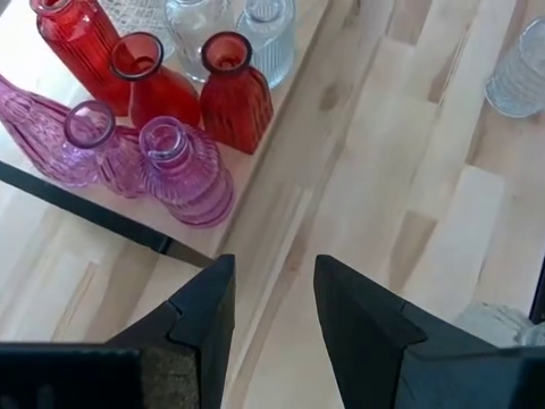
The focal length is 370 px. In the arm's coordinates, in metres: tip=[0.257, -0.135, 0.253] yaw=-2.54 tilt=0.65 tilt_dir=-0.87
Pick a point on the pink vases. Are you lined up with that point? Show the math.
Pink vases: pixel (183, 170)
Where the gripper would land, going straight down: (277, 307)
Gap right in the image ≈ -0.061 m
Gap up in the image ≈ 0.083 m
Image right, in the arm's axes = (cos(yaw), sin(yaw)) = (cos(-2.54), sin(-2.54)) = (-0.824, -0.566)
Image up, in the arm's axes = (-sin(yaw), cos(yaw)) = (0.566, -0.824)
Move = gap right × image right + gap up × image up = -0.061 × (-0.824, -0.566) + 0.083 × (0.566, -0.824) = (0.097, -0.034) m
Target = tip + move = (0.257, -0.135) + (0.097, -0.034) = (0.354, -0.169) m
Distance to move = √(0.097² + (-0.034)²) = 0.103 m
Lined up (within 0.02 m)? 0.103 ≥ 0.02, so no
